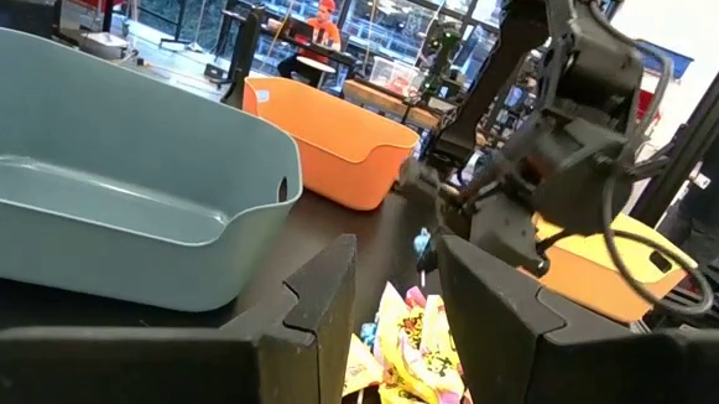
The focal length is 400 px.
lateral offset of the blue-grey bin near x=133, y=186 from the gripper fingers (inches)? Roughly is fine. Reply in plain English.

For the blue-grey bin near x=133, y=186: 10 inches to the left.

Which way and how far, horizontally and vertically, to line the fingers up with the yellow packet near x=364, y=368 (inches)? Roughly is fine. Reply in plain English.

I'd say 0 inches to the left and 7 inches down.

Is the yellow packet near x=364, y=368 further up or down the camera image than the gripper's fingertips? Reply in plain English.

The yellow packet near x=364, y=368 is further down in the camera image.

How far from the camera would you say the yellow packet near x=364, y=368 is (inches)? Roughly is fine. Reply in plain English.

Estimated at 12 inches.

